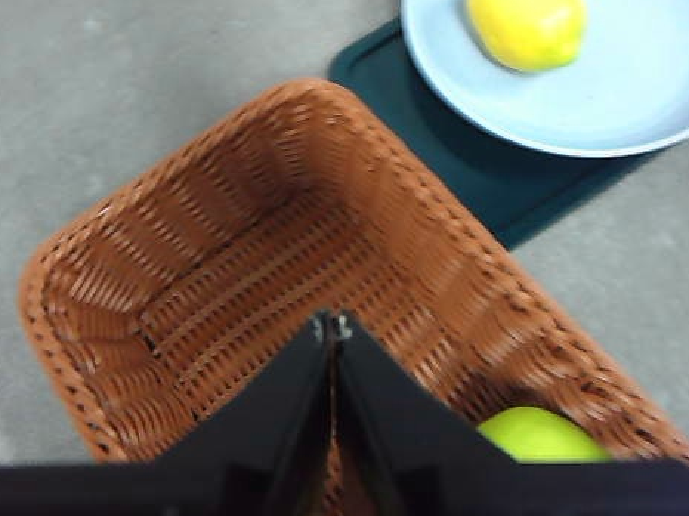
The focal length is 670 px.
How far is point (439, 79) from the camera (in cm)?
40.1
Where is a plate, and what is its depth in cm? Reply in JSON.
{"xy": [676, 34], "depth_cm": 40.9}
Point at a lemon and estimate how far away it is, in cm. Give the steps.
Position in the image: (527, 12)
Edges: (465, 12), (586, 12)
Size in the image = 586 - 465 = 121 px
Actual size ≈ 6.9 cm
Distance = focal length · actual size / size in the image = 670 · 6.9 / 121 = 38.2 cm
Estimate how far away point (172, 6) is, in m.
0.483
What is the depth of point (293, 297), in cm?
36.8
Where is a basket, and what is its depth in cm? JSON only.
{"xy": [219, 271], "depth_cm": 38.0}
